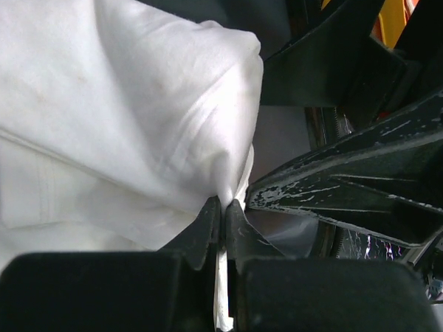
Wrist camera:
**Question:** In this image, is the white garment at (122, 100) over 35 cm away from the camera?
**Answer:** nope

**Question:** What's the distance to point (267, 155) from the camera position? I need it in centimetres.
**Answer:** 27.1 cm from the camera.

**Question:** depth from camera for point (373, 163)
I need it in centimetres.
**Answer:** Somewhere near 11.1 cm.

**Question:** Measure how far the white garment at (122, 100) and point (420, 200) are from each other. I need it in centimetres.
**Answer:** Roughly 15.2 cm.

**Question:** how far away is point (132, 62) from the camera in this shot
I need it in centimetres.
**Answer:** I'd say 15.2 cm.

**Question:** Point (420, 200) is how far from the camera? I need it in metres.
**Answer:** Somewhere near 0.114 m.

